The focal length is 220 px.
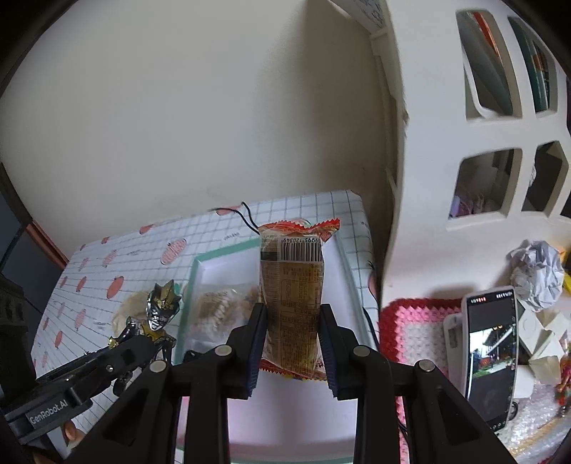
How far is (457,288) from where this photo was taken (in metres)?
0.205

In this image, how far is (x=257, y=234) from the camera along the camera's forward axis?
37.6cm

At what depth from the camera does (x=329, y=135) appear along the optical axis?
0.383m

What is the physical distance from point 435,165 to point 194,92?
0.447 metres

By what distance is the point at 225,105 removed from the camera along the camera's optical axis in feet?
1.157

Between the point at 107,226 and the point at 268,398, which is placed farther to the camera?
the point at 107,226

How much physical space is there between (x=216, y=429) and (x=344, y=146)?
457 millimetres

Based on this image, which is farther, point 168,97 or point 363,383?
point 168,97

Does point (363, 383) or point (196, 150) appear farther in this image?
point (196, 150)

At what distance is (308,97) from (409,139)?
31.5cm

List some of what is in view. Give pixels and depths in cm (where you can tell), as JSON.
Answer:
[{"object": "phone", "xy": [491, 353]}, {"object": "brown snack packet", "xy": [291, 292], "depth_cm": 11.1}]

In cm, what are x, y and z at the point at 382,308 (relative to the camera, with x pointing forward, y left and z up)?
(23.6, -10.9, -6.8)

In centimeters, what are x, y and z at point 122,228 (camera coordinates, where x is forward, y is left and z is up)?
(67.4, 64.9, 9.0)

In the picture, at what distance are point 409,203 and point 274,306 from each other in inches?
4.44

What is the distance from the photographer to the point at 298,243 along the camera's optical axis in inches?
4.32

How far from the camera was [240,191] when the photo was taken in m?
0.513

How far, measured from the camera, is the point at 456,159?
0.347 ft

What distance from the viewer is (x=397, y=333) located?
0.214m
